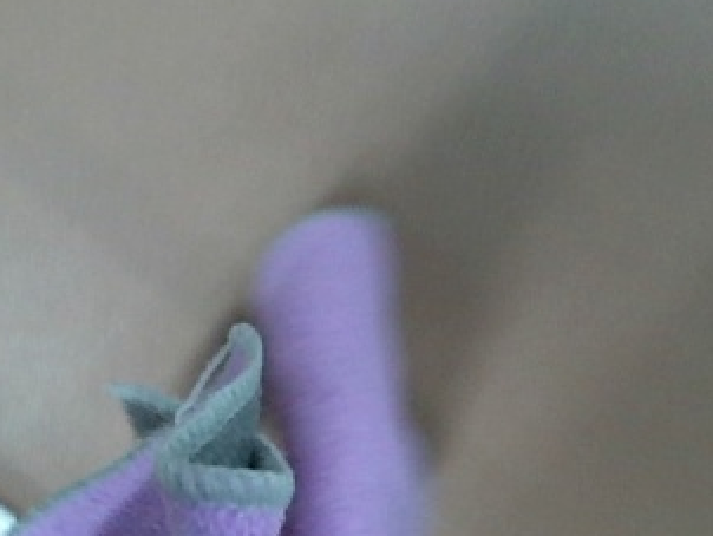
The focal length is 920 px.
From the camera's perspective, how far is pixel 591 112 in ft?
1.253

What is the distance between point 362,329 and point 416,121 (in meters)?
0.086

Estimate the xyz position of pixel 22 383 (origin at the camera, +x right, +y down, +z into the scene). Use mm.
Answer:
(-135, 47, 357)

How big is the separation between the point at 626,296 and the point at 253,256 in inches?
6.10

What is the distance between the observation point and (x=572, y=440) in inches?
15.27

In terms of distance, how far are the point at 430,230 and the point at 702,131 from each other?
0.391ft

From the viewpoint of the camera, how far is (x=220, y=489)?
133 mm

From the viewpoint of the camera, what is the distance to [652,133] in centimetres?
38.6

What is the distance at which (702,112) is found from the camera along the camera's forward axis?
388mm

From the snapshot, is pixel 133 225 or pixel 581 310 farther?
pixel 581 310

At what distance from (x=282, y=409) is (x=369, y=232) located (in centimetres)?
7.9

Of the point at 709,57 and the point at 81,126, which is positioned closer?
the point at 81,126

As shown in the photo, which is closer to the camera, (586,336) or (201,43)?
(201,43)

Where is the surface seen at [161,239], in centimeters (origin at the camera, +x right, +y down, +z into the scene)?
(-7.8, -1.1, 36.2)

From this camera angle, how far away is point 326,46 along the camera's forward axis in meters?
0.367

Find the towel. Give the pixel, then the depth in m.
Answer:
[322,459], 0.347 m

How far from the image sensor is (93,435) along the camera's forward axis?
362mm

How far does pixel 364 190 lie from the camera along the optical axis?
0.371 meters
